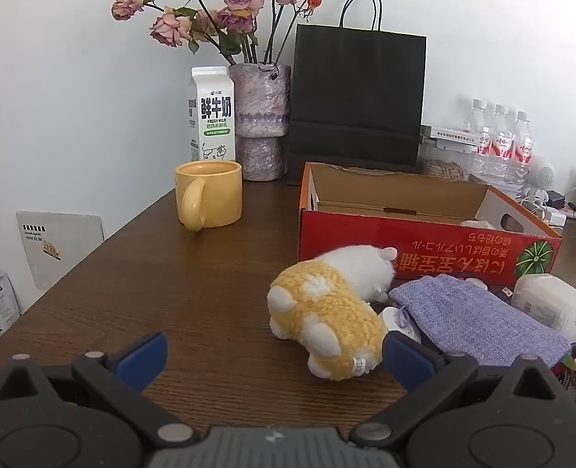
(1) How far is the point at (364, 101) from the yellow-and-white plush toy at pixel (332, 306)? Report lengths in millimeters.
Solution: around 495 millimetres
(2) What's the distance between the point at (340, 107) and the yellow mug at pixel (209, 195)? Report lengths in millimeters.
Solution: around 326 millimetres
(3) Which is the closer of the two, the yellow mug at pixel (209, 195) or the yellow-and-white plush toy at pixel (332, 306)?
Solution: the yellow-and-white plush toy
